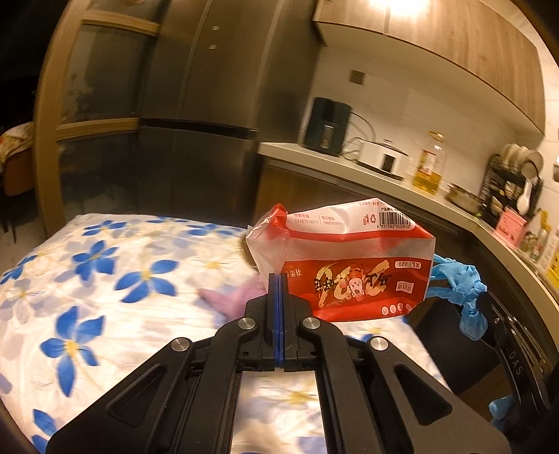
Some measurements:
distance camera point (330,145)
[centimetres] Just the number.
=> 102.4
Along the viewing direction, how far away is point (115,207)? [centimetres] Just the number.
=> 106.3
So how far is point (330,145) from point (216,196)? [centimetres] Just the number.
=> 61.9
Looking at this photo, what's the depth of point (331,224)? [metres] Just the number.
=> 0.152
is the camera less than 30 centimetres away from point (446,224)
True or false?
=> False
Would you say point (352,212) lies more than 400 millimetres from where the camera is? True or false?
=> False
